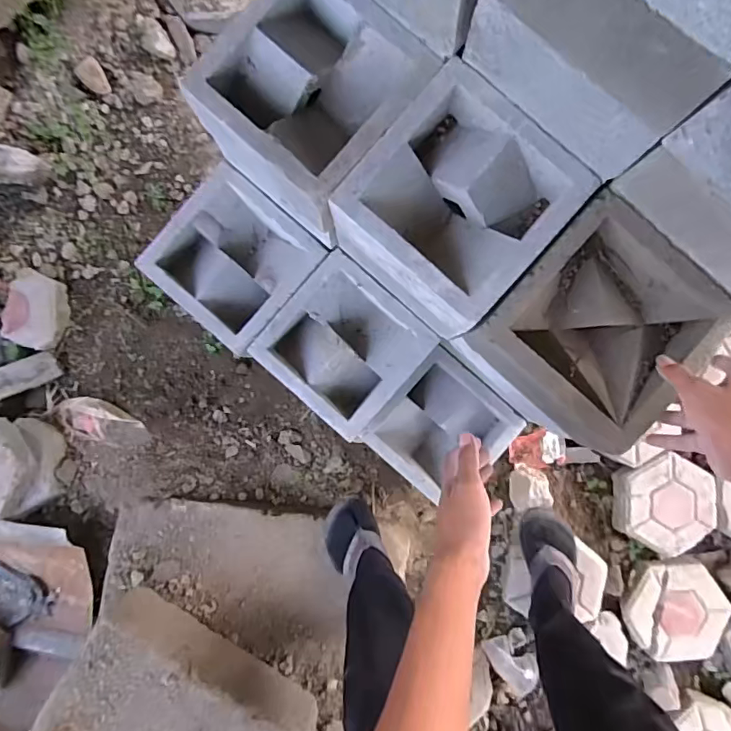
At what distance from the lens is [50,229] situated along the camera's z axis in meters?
1.129

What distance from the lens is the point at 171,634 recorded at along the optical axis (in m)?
0.901

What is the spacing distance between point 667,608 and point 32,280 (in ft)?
5.027

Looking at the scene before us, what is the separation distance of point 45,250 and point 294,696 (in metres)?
1.054

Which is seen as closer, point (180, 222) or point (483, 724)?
point (180, 222)

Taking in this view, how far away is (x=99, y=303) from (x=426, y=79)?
89.1 cm

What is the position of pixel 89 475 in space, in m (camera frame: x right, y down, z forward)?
(-0.588, 0.235, 1.079)

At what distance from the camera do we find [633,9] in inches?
13.42

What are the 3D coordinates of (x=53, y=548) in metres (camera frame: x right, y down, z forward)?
(-0.646, 0.379, 1.048)

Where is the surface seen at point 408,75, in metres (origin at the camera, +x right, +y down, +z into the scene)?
(0.045, -0.306, 0.545)

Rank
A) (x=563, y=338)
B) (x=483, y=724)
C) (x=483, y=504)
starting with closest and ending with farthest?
(x=483, y=504) → (x=563, y=338) → (x=483, y=724)

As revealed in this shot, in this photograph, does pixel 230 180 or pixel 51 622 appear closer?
pixel 230 180

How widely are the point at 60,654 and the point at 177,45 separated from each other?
1.336m

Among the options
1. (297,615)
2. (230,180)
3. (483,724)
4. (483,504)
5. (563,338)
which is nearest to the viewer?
(483,504)

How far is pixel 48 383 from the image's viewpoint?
1.098 m

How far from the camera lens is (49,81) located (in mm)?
1100

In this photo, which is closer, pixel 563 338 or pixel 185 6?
pixel 563 338

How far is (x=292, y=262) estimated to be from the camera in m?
0.739

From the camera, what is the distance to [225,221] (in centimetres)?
76.6

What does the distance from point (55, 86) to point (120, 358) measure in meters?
0.597

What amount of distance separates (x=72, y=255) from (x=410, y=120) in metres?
0.918

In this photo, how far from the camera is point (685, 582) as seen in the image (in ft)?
3.550

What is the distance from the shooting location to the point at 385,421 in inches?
33.00
